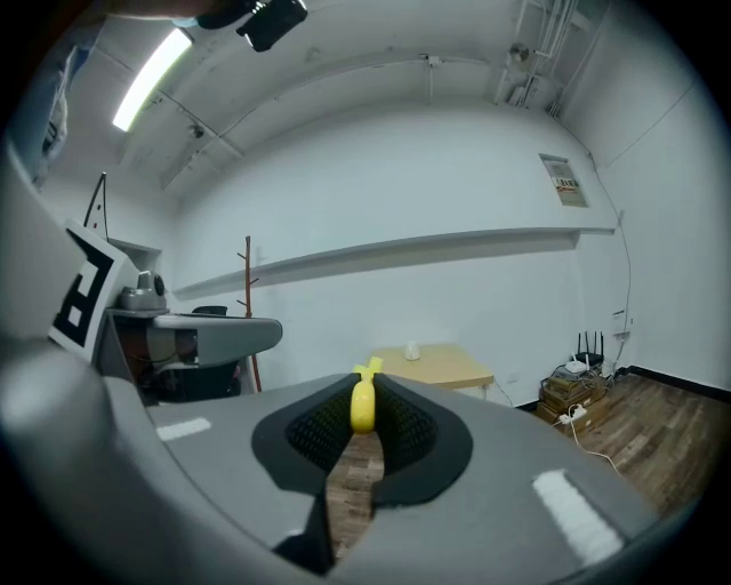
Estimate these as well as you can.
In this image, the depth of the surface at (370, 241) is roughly 1.13 metres.
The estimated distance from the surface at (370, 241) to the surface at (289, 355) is 1.15 metres.
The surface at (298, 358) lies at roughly 1.34 metres from the camera.
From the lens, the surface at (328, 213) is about 1.22 metres away.
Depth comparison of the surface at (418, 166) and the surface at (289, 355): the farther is the surface at (289, 355).
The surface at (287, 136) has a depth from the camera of 1.44 metres.
